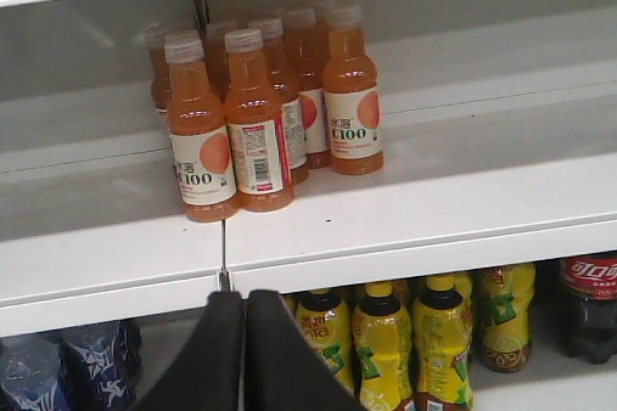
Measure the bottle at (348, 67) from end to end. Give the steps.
Actual size ≈ 19.4 cm
Endpoints: (343, 8), (359, 172)
Size in the image = √((359 - 343)² + (172 - 8)²) = 165 px
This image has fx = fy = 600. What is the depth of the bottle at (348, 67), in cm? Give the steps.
Depth = focal length × actual size / size in the image = 600 × 19.4 / 165 = 70.5 cm
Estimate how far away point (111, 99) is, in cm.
85.4
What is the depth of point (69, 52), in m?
0.83
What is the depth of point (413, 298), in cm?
70.5
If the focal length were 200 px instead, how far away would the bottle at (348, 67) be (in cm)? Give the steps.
Depth = focal length × actual size / size in the image = 200 × 19.4 / 165 = 23.5 cm
